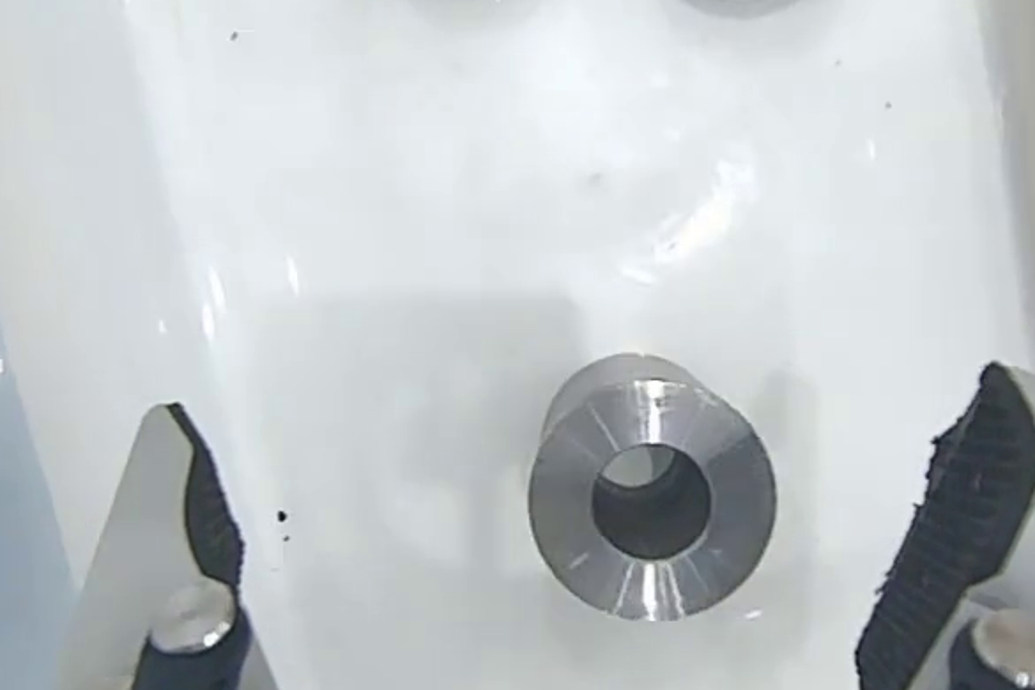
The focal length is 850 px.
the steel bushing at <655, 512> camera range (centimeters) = 13.3
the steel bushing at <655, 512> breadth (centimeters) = 4.0
